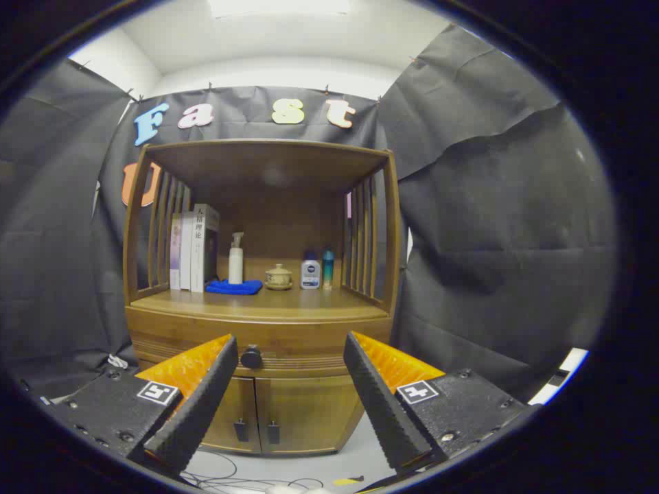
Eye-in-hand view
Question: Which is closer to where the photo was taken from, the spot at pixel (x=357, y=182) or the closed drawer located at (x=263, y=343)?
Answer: the closed drawer located at (x=263, y=343)

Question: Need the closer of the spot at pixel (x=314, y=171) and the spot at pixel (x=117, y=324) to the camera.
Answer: the spot at pixel (x=314, y=171)

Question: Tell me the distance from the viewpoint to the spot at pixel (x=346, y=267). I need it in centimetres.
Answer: 73.2 cm

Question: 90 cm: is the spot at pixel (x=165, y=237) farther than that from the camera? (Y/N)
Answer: N

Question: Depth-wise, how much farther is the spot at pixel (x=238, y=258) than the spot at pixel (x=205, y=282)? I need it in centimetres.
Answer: 12.3 cm

